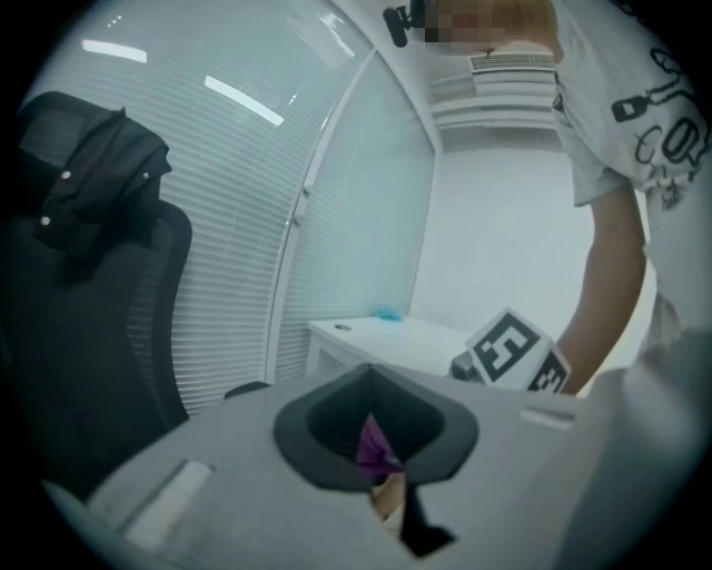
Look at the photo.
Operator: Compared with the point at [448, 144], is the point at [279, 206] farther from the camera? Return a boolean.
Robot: false
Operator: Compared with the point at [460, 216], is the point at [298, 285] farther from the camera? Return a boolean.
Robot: false
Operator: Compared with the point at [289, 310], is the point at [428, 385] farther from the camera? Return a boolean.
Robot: false
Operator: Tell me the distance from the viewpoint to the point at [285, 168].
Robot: 44.5 centimeters
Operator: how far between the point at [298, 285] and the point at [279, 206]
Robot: 26.8 centimeters
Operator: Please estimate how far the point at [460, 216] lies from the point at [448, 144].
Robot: 108.0 centimeters
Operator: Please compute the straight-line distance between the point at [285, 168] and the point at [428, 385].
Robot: 62.2 centimeters
